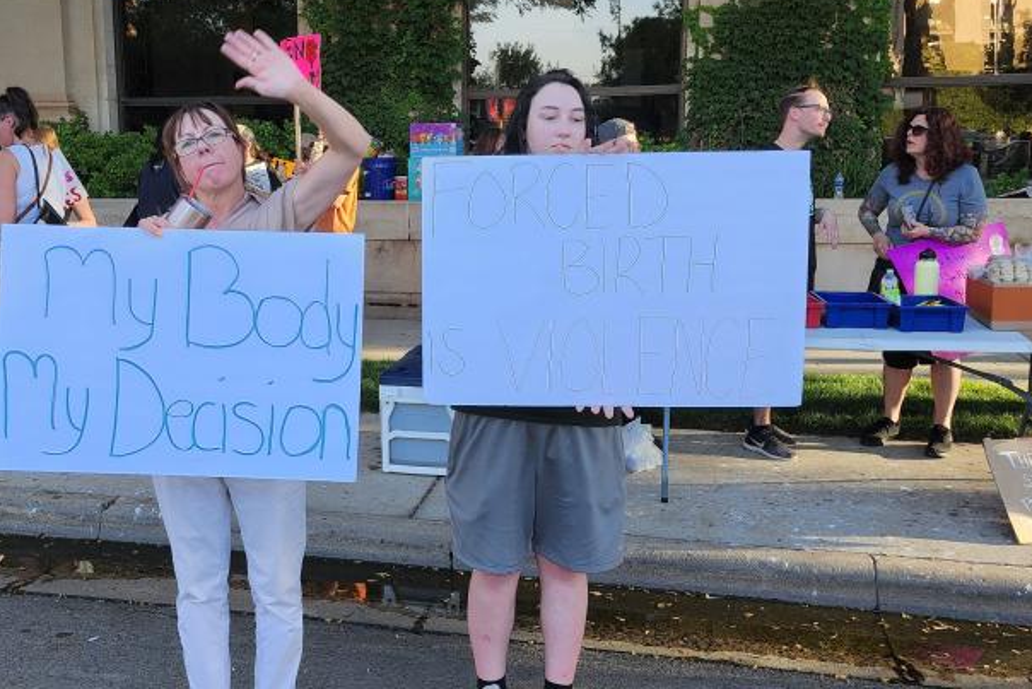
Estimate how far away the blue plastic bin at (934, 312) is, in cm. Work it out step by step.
Opposite edges: (891, 313), (967, 315)
Physical span ≈ 34.9 cm
Apparent span = √((967 - 891)² + (315 - 313)²) = 76 px
Focal length ≈ 1110 px
Distance from the camera = focal length × physical span / apparent span = 1110 × 34.9 / 76 = 509.7 cm
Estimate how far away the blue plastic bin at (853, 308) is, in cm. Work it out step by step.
Opposite edges: (823, 310), (891, 311)
Physical span ≈ 32.4 cm
Apparent span = √((891 - 823)² + (311 - 310)²) = 68 px
Distance from the camera = focal length × physical span / apparent span = 1110 × 32.4 / 68 = 528.9 cm
